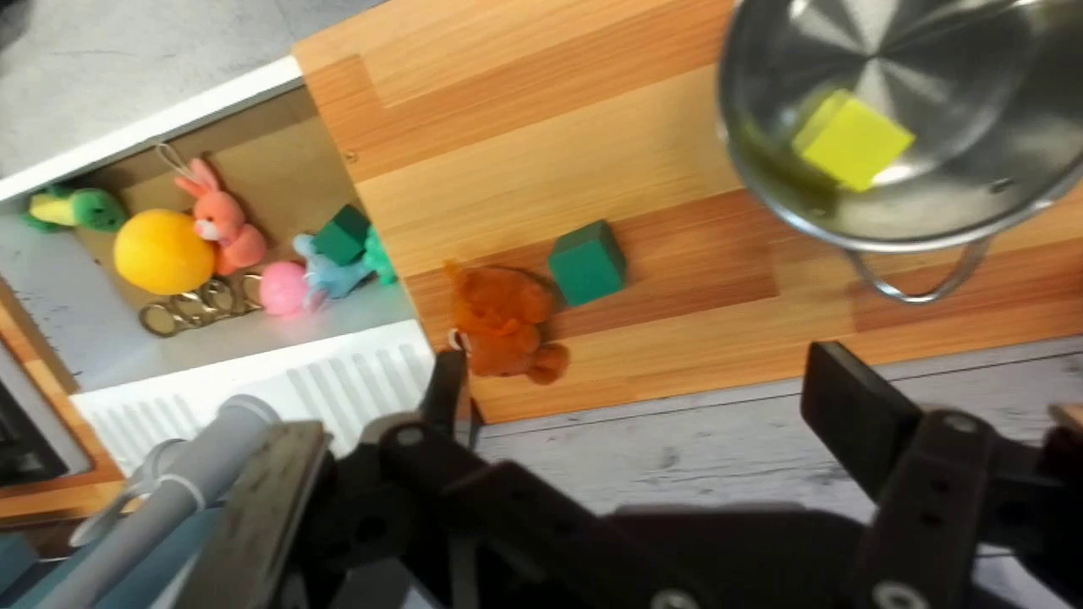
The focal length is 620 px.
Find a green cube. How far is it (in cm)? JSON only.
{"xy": [588, 261], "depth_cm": 29.6}
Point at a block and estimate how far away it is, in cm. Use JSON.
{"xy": [853, 140], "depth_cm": 24.2}
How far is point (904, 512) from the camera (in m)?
0.086
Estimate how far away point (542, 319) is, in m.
0.327
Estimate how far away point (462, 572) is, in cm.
9.7
